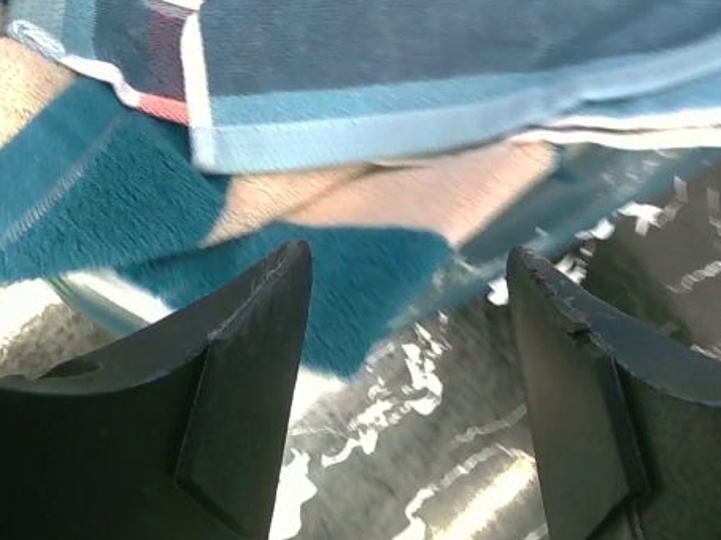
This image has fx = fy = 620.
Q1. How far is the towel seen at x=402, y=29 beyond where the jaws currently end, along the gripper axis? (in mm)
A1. Moving straight along its axis, the tool tip reaches the level of the towel seen at x=402, y=29 after 94 millimeters.

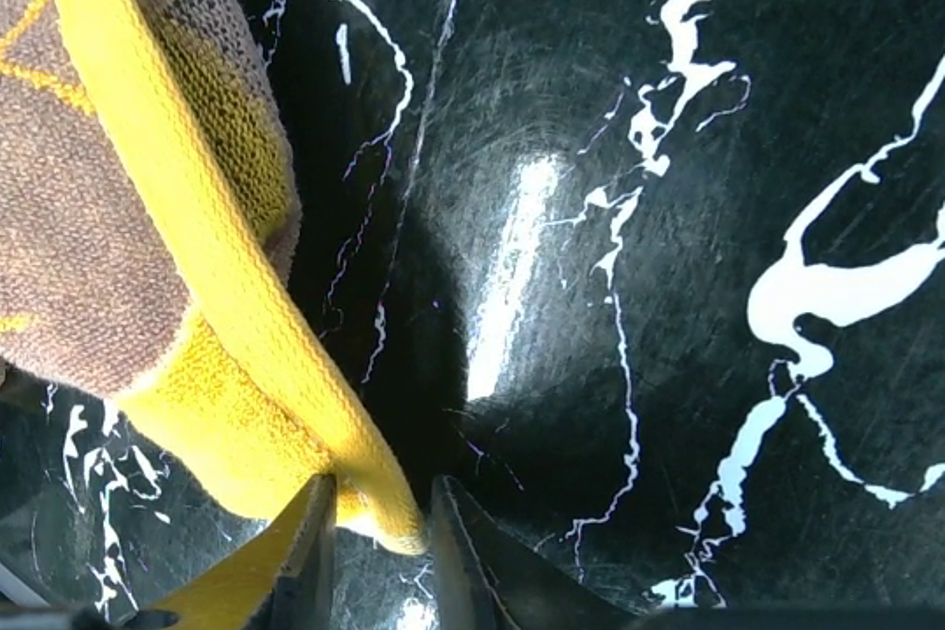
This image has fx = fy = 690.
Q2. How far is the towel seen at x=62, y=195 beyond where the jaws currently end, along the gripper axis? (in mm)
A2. Moving straight along its axis, the tool tip reaches the level of the towel seen at x=62, y=195 after 24 millimeters.

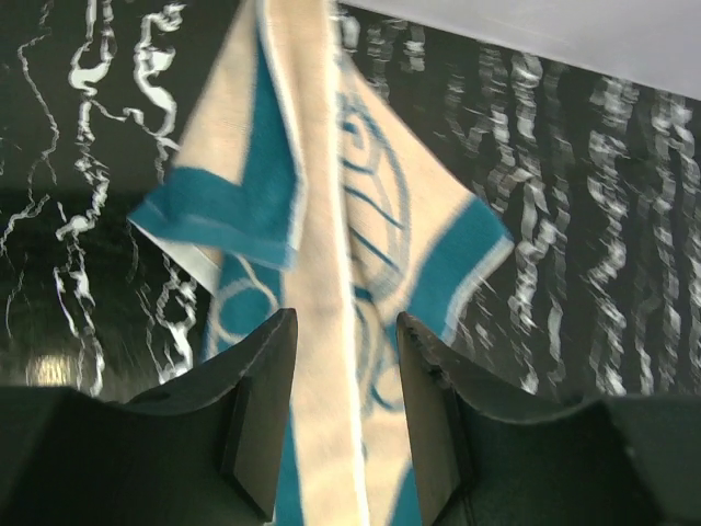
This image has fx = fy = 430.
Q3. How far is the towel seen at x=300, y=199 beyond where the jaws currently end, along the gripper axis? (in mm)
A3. Moving straight along its axis, the tool tip reaches the level of the towel seen at x=300, y=199 after 147 millimeters.

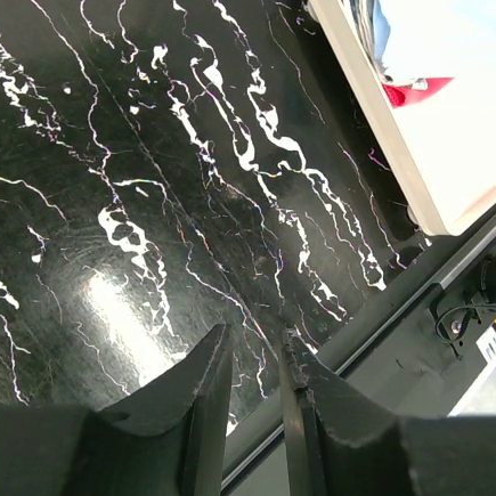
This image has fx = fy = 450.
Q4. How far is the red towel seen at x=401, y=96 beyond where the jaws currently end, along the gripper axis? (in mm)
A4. Moving straight along its axis, the tool tip reaches the level of the red towel seen at x=401, y=96 after 318 millimeters.

